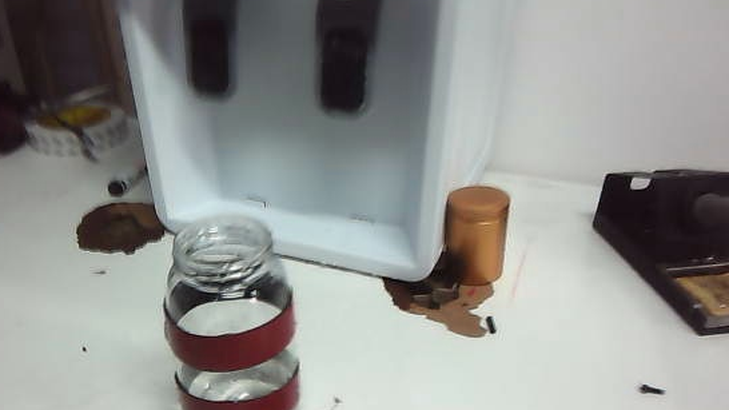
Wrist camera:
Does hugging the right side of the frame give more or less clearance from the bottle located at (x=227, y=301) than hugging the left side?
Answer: More
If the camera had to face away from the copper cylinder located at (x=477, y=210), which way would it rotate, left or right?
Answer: Left
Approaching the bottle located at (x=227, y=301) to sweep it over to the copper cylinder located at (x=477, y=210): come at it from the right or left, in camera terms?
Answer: Left
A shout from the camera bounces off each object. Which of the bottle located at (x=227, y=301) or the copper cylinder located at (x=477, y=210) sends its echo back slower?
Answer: The copper cylinder
